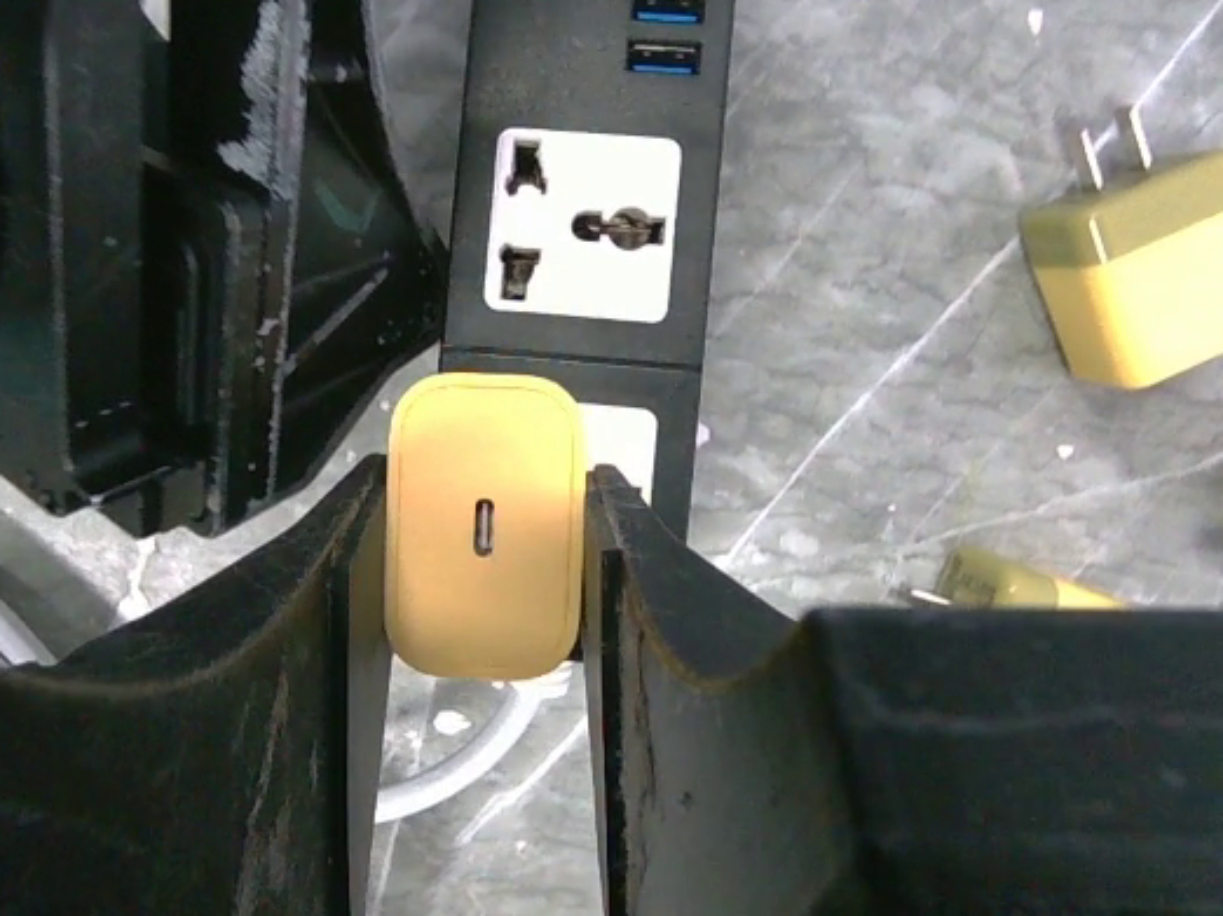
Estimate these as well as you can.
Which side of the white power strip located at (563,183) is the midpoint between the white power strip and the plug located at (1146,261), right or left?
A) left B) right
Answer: B
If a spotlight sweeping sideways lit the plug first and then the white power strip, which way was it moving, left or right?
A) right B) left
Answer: B
